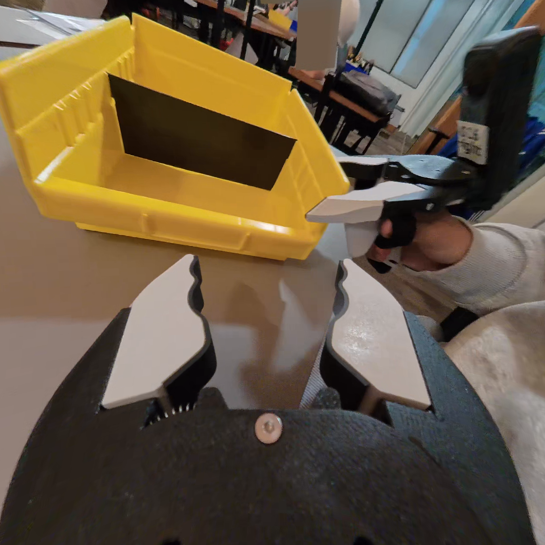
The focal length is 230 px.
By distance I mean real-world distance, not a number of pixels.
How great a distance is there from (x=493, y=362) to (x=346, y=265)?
0.192 meters

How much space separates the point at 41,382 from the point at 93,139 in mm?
191

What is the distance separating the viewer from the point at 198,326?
0.080m

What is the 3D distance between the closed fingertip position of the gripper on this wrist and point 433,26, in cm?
754.8

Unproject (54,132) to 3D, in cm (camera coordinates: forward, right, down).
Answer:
(15.1, -14.4, -9.2)

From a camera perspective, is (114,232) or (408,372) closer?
(408,372)

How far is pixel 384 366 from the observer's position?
6.7 cm

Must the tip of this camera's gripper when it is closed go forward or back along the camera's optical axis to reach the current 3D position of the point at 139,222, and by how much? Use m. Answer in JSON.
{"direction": "forward", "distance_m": 0.024}

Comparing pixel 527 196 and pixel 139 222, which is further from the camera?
pixel 527 196

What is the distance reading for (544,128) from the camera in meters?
1.551

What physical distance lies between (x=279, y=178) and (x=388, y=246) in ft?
0.563

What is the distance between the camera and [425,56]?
195.02 inches

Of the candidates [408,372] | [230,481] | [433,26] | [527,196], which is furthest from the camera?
[433,26]

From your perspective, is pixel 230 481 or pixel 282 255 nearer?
pixel 230 481

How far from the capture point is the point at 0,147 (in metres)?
0.215

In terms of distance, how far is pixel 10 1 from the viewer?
2314 millimetres

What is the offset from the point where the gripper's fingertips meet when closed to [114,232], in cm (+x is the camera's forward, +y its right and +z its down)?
(4.1, -12.6, -2.3)

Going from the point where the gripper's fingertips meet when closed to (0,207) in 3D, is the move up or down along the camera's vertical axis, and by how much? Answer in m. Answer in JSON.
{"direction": "up", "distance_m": 0.042}

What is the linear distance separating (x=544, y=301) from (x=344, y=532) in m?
0.308

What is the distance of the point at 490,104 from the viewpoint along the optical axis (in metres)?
0.160

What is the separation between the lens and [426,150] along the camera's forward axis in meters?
2.070

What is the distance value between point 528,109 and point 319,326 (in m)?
0.221

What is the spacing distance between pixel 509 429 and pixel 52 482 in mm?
249

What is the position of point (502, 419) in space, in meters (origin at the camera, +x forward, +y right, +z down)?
(0.167, 0.168, 0.107)

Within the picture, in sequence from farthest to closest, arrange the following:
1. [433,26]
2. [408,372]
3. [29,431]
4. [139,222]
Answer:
[433,26], [139,222], [29,431], [408,372]

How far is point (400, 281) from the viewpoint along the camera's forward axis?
64.88 inches

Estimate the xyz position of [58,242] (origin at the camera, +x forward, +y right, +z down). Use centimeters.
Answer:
(17.8, -16.6, -2.3)
